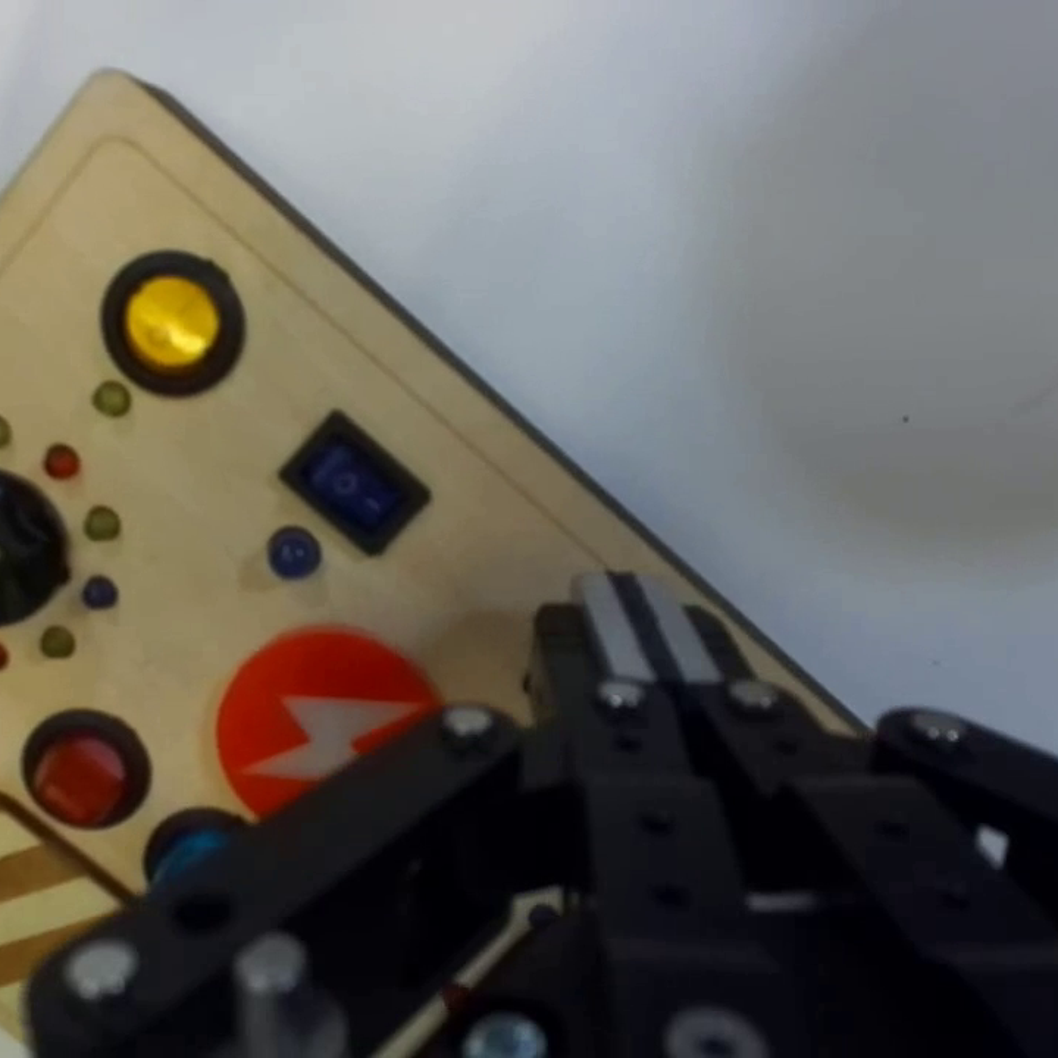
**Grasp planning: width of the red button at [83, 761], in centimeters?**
1.6 cm

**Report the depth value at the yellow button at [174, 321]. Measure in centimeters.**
16.7 cm

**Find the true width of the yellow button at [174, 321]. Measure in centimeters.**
1.5 cm

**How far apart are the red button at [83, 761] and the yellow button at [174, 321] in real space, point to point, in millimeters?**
75 mm

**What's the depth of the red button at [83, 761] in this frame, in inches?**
7.1 in

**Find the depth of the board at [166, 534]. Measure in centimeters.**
17.7 cm

